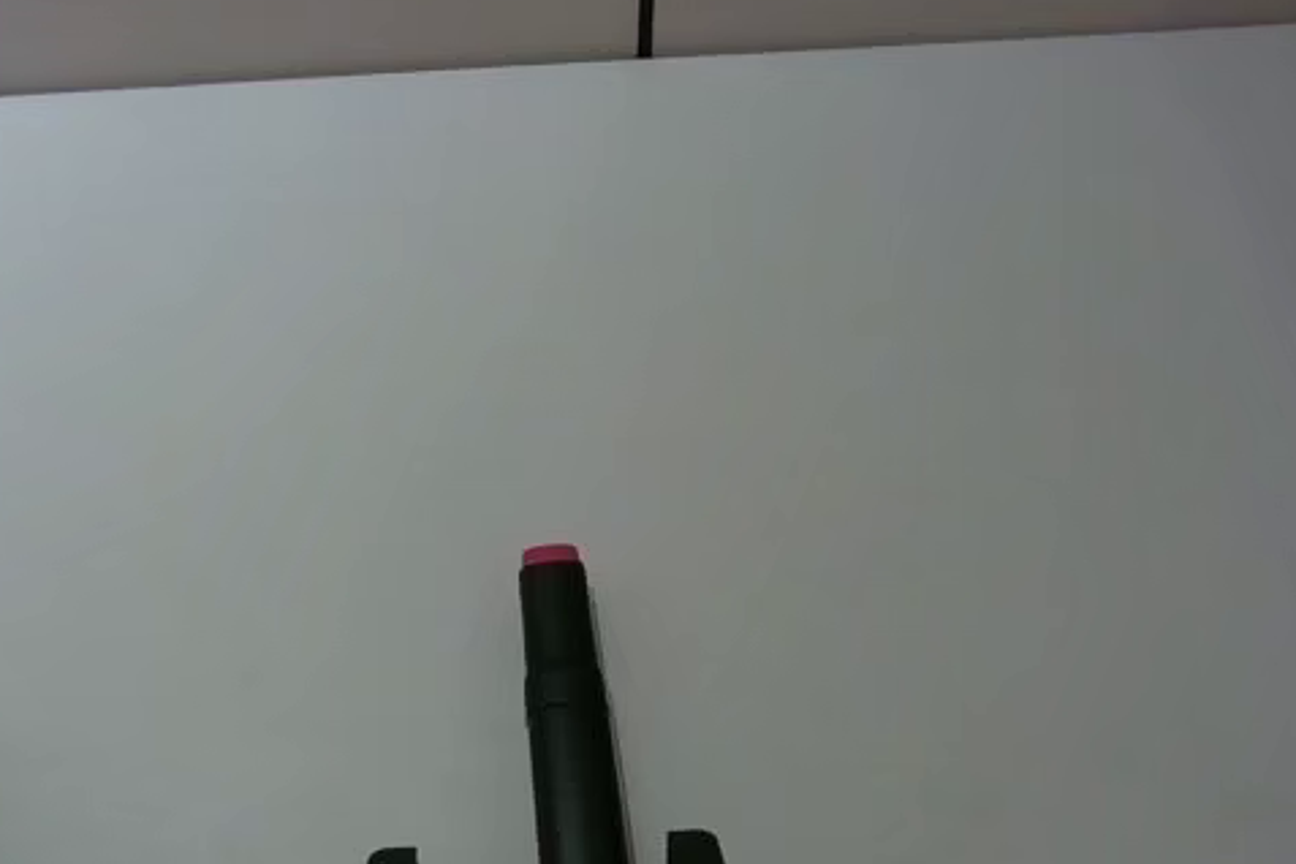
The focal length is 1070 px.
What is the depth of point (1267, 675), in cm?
23.0
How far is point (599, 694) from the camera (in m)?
0.209
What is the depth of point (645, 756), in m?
0.222
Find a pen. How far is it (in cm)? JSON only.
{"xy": [566, 759], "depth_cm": 19.8}
